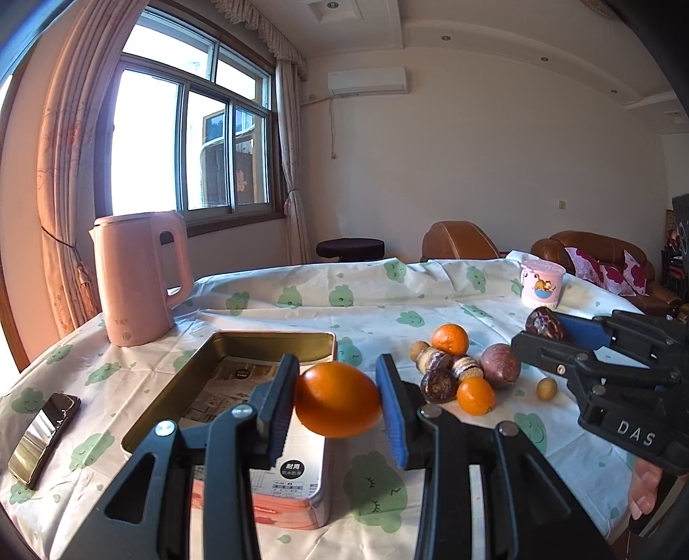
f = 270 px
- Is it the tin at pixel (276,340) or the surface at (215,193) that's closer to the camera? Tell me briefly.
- The nearer one is the tin at pixel (276,340).
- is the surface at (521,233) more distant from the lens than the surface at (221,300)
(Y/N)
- Y
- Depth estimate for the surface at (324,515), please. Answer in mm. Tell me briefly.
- Somewhere near 118 mm.
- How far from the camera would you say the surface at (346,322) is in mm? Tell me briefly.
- Around 411 mm.
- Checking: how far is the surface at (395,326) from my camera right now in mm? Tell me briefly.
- Maybe 393 mm.
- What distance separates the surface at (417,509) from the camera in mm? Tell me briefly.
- 125 mm or so.
